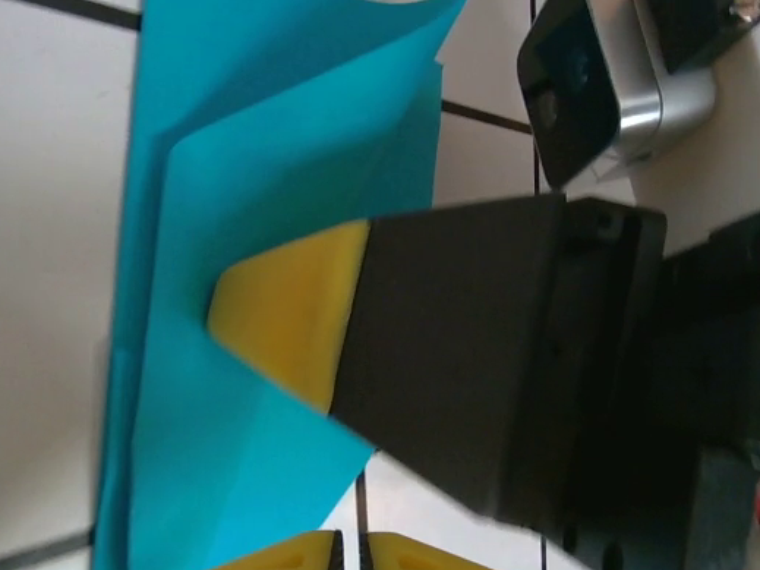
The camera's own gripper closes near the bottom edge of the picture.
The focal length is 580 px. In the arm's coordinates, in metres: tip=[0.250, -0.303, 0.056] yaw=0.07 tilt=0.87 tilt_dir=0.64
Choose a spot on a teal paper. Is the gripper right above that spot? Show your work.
Teal paper: pixel (286, 109)
Spot straight below the gripper: (202, 497)
Offset right in the image ≈ 0.018 m
Offset up in the image ≈ 0.087 m
Image right, in the arm's axes = (cos(yaw), sin(yaw)) = (cos(0.07), sin(0.07)) = (0.998, 0.070)
Image up, in the arm's axes = (-sin(yaw), cos(yaw)) = (-0.070, 0.998)
Move = offset right * image right + offset up * image up = 0.018 * (0.998, 0.070) + 0.087 * (-0.070, 0.998) = (0.012, 0.088) m
Target = tip + move = (0.250, -0.303) + (0.012, 0.088) = (0.262, -0.215) m
Length of the move = sqrt(0.012^2 + 0.088^2) = 0.089 m
Lined up (within 0.02 m)? 0.089 >= 0.02, so no
